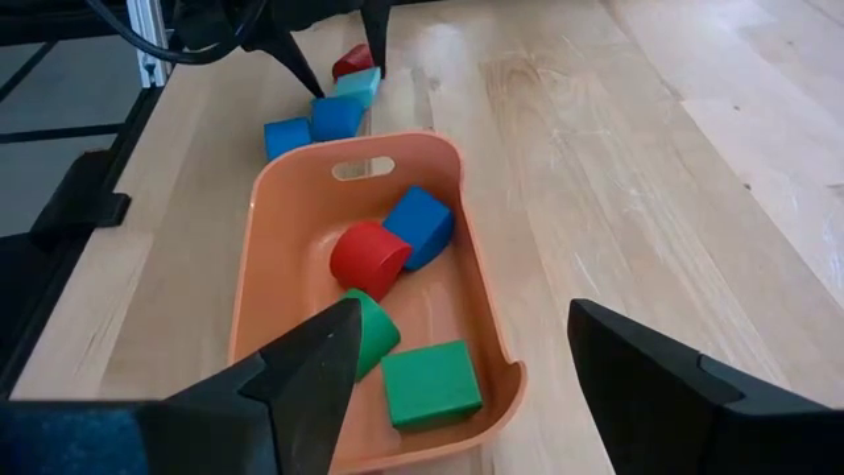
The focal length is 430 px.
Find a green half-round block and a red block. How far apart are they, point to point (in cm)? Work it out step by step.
Green half-round block: at (379, 331), depth: about 19.9 cm
Red block: at (371, 252), depth: about 21.2 cm
Offset in the image plane: about 3.7 cm
Depth offset = 21.2 - 19.9 = 1.3 cm
Total distance = sqrt(offset in the image plane^2 + depth offset^2) = sqrt(3.7^2 + 1.3^2) = 3.9 cm
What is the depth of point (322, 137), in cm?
30.2
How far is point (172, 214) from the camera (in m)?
0.278
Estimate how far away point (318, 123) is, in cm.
30.1
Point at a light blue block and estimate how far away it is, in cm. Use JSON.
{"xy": [356, 86], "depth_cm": 32.6}
